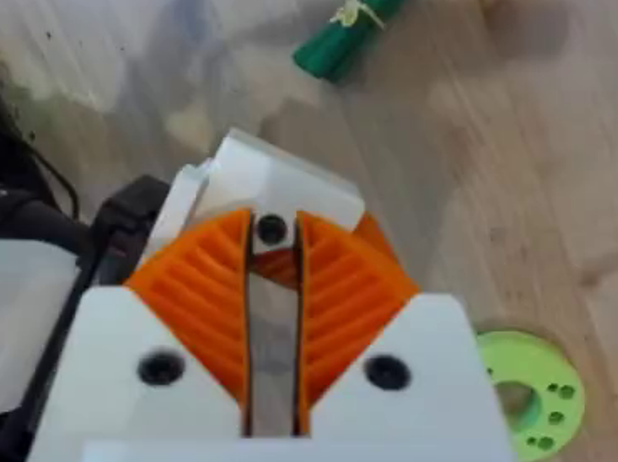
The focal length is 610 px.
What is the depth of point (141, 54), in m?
0.377
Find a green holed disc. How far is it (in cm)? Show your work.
Pixel: (526, 362)
Edges: (518, 332), (558, 447)
Span in the image = √((558 − 518)² + (447 − 332)²) = 122 px
Real span ≈ 7.9 cm
Distance from the camera = focal length × real span / span in the image = 610 × 7.9 / 122 = 39.5 cm
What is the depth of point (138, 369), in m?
0.113
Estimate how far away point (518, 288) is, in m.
0.380
